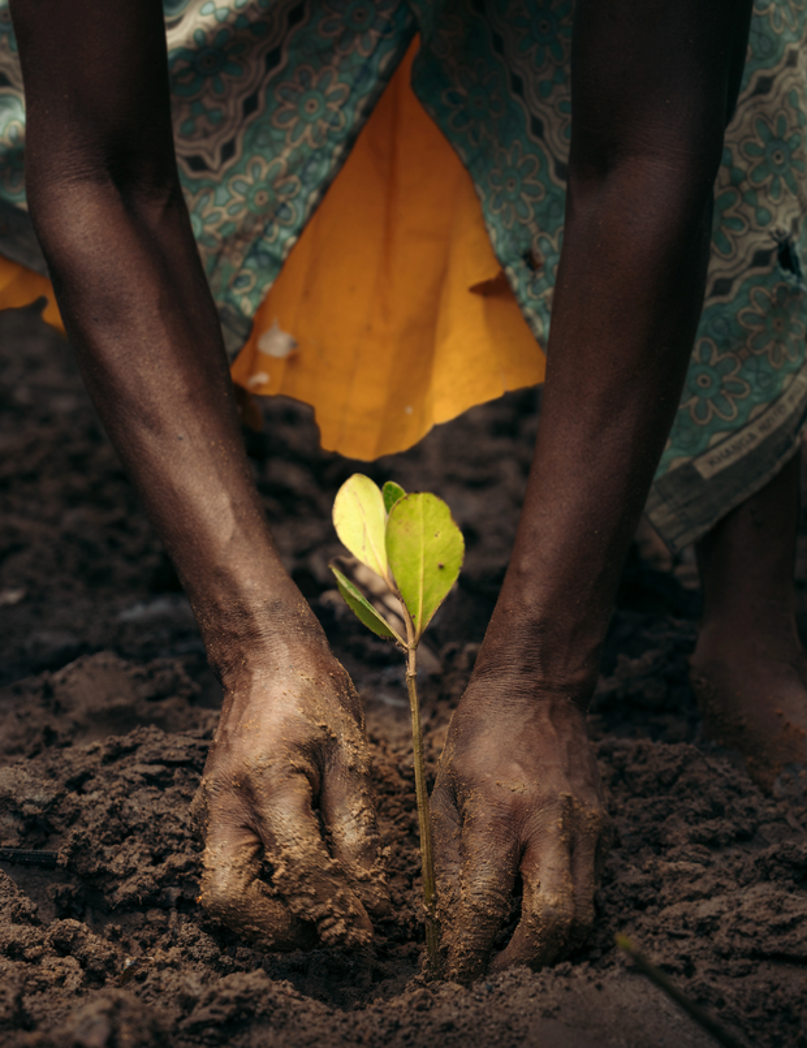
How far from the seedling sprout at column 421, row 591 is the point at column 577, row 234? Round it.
26 cm
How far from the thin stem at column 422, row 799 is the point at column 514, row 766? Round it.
6 cm
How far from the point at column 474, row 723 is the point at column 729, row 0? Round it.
43 cm
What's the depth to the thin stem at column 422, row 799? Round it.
72 cm
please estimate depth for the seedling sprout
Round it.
71 cm
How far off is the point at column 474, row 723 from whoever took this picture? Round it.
78 cm
